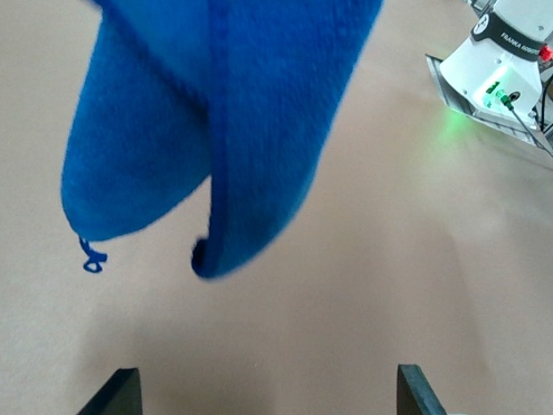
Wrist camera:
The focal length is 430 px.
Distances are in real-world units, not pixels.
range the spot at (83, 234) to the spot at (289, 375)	8 in
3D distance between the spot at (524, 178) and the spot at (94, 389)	28 in
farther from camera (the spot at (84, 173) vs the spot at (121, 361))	the spot at (121, 361)
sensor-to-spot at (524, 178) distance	28 in
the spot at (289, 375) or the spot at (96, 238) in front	the spot at (96, 238)
